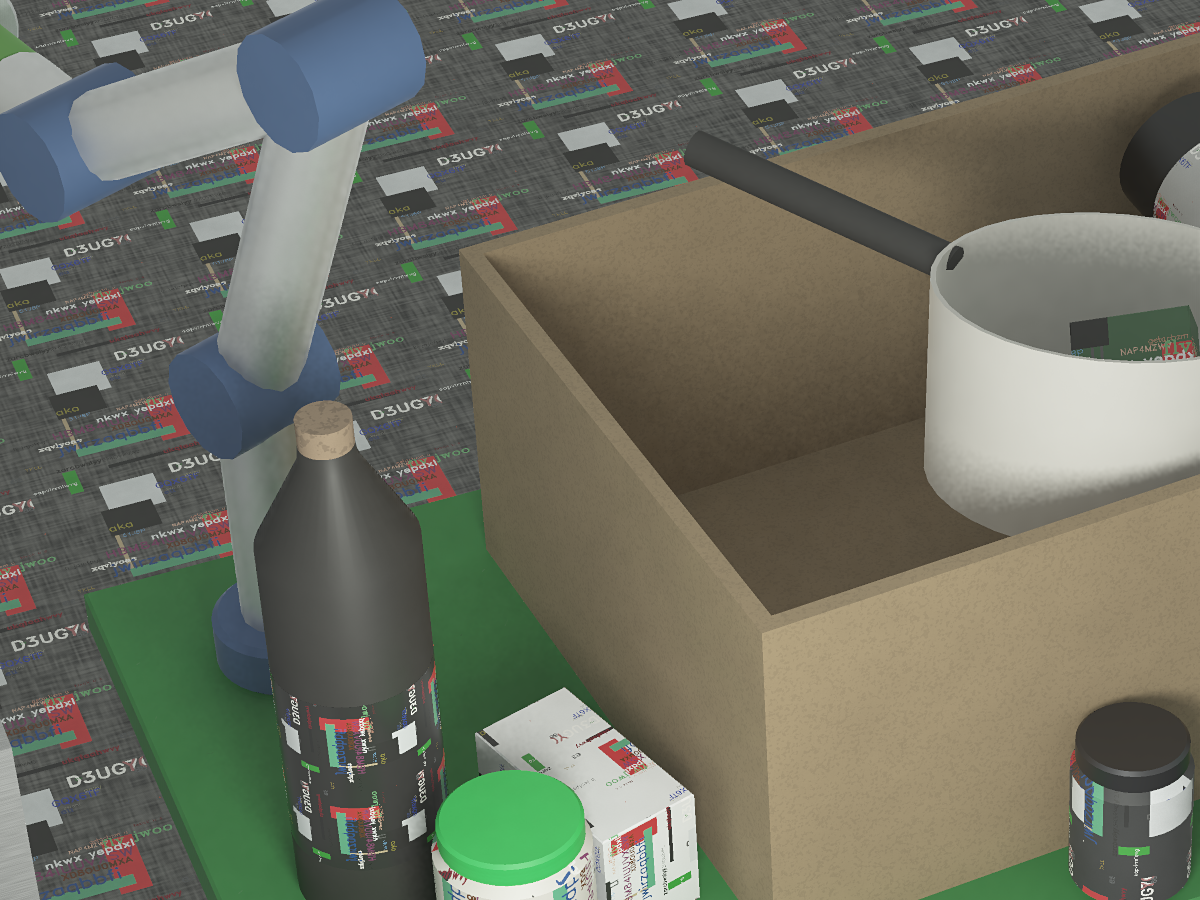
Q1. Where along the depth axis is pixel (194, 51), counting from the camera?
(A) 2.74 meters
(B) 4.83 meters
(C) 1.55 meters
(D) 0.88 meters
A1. B

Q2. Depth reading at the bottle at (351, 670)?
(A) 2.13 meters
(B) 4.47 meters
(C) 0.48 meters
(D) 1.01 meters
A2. A

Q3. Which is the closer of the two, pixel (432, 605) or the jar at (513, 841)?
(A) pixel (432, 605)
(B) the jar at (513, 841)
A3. B

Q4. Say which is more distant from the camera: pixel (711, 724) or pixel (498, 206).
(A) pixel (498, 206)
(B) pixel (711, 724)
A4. A

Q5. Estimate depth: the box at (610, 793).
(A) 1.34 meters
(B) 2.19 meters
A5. B

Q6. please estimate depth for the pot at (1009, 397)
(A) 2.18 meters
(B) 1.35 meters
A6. A

